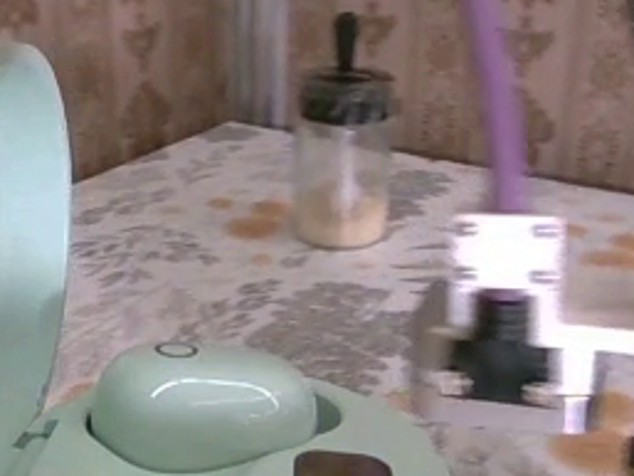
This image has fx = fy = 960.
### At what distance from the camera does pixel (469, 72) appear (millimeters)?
Estimated at 854 millimeters.

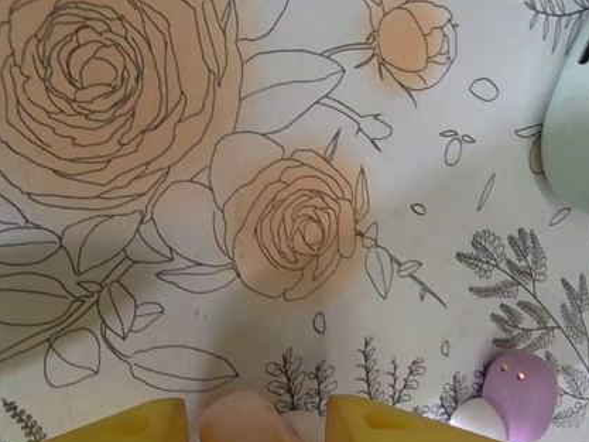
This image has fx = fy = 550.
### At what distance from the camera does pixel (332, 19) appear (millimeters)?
Estimated at 90 millimeters.

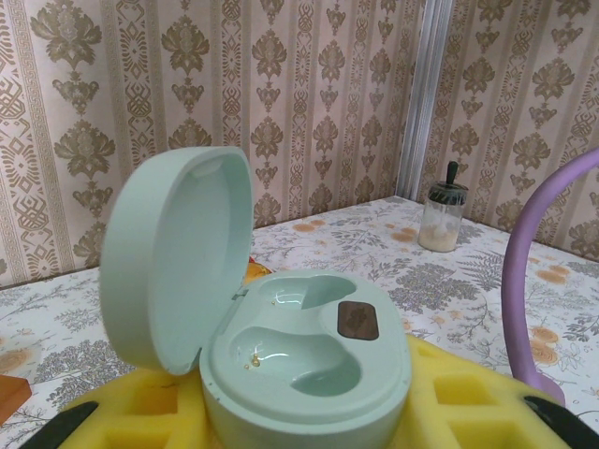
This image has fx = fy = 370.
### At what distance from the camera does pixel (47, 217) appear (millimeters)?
Estimated at 459 millimeters.

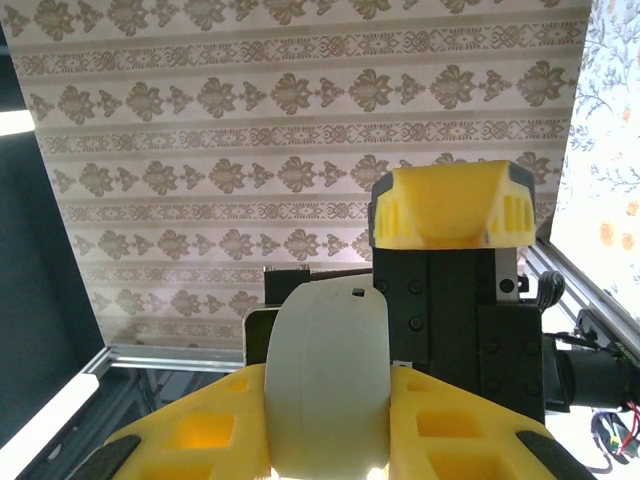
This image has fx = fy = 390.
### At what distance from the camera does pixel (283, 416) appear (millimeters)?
Estimated at 73 millimeters.

